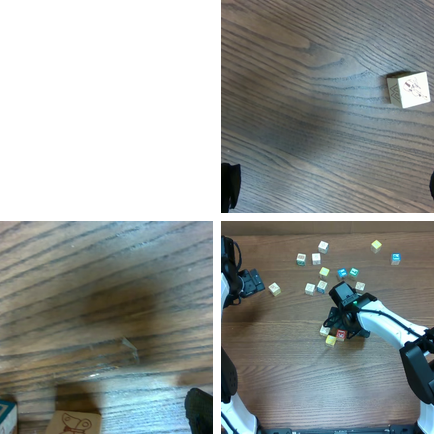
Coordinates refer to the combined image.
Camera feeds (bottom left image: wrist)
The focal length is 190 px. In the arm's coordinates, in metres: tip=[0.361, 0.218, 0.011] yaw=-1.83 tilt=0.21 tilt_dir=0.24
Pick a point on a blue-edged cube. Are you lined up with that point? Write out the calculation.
Blue-edged cube: pixel (4, 413)
Spot straight below the gripper: (97, 379)
Gap right in the picture ≈ -0.053 m
Gap up in the picture ≈ -0.020 m
Picture right, in the arm's axes = (cos(yaw), sin(yaw)) = (cos(-1.83), sin(-1.83)) = (-0.256, -0.967)
Picture up, in the arm's axes = (-sin(yaw), cos(yaw)) = (0.967, -0.256)
Move = gap right · picture right + gap up · picture up = -0.053 · (-0.256, -0.967) + (-0.020) · (0.967, -0.256) = (-0.006, 0.056) m
Target = tip + move = (0.361, 0.218) + (-0.006, 0.056) = (0.355, 0.274) m
Distance to move = √((-0.006)² + 0.056²) = 0.056 m
Lined up (within 0.02 m)? 0.056 ≥ 0.02, so no
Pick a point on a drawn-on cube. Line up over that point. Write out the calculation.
Drawn-on cube: pixel (74, 423)
Spot straight below the gripper: (97, 379)
Gap right in the picture ≈ -0.012 m
Gap up in the picture ≈ -0.024 m
Picture right, in the arm's axes = (cos(yaw), sin(yaw)) = (cos(-1.83), sin(-1.83)) = (-0.256, -0.967)
Picture up, in the arm's axes = (-sin(yaw), cos(yaw)) = (0.967, -0.256)
Move = gap right · picture right + gap up · picture up = -0.012 · (-0.256, -0.967) + (-0.024) · (0.967, -0.256) = (-0.020, 0.018) m
Target = tip + move = (0.361, 0.218) + (-0.020, 0.018) = (0.341, 0.236) m
Distance to move = √((-0.020)² + 0.018²) = 0.027 m
Lined up before moving (within 0.02 m)? 0.027 ≥ 0.02, so no
